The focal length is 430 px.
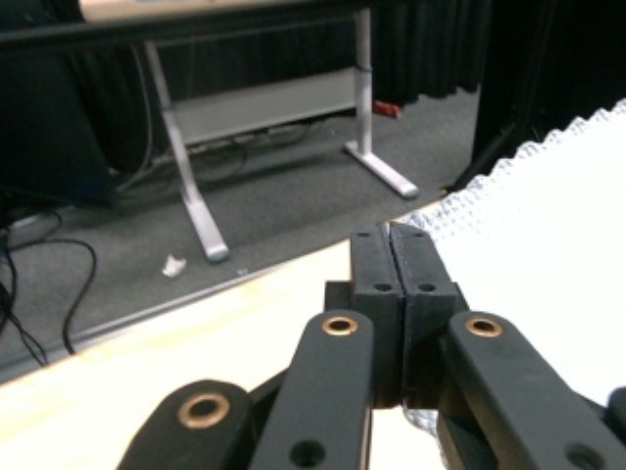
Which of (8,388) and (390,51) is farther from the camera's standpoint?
(390,51)

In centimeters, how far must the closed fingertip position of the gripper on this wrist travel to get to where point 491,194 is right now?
8.6

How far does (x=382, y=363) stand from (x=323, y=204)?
4.929ft

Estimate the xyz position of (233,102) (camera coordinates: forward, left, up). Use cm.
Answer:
(149.6, 27.1, 45.8)

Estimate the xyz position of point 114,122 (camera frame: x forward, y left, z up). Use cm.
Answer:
(169.4, 76.2, 43.5)

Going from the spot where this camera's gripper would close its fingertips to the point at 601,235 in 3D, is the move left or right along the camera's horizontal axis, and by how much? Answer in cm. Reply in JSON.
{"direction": "right", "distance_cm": 10.2}

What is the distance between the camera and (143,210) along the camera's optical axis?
162.9 centimetres

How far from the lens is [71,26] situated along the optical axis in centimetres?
74.7

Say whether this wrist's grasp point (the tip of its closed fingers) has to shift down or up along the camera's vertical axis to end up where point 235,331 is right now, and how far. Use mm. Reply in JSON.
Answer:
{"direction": "down", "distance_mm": 73}

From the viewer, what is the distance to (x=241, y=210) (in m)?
1.583

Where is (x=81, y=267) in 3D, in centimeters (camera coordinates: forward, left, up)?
(140.4, 73.4, -10.3)

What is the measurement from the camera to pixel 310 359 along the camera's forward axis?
63mm

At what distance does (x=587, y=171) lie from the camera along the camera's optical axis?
18.0 centimetres

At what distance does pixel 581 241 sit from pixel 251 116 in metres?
1.485

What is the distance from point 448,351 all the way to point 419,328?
11 mm

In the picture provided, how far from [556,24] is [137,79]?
143.5 cm

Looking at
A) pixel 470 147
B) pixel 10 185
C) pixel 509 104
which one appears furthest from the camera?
pixel 470 147

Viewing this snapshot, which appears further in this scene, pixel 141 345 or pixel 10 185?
pixel 10 185

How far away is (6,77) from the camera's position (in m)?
1.254

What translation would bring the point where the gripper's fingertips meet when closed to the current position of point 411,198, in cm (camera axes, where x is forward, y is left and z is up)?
(144.8, -35.2, 14.2)

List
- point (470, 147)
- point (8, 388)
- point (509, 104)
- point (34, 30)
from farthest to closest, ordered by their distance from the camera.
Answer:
point (470, 147)
point (509, 104)
point (34, 30)
point (8, 388)

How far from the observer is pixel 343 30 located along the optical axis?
187.2cm

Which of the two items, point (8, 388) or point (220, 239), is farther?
point (220, 239)

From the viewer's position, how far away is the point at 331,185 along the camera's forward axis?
1.676 meters

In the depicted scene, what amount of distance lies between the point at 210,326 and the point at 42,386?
12.8cm

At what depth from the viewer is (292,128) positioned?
208.7 centimetres

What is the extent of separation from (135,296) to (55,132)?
1.754 feet
